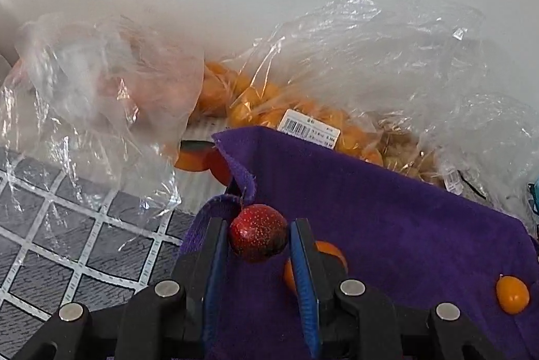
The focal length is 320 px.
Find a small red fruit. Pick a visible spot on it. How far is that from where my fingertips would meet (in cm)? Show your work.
Where the fingertips would meet: pixel (257, 230), depth ≈ 13.1 cm
Small red fruit: pixel (258, 232), depth ≈ 11.2 cm
Ahead = object depth − fingertip depth = 11.2 − 13.1 = -1.9 cm
Right of the fingertips ≈ 0.0 cm
Down from the fingertips ≈ -0.4 cm
Straight-line distance = √(ahead² + right² + down²) = √((-1.9)² + 0.0² + (-0.4)²) = 1.9 cm
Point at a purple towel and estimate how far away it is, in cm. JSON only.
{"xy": [422, 244], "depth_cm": 25.2}
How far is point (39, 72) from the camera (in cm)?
20.7
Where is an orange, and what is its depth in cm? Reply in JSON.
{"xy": [511, 293], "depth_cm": 19.9}
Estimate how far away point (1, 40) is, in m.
0.368
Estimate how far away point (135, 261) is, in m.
0.179
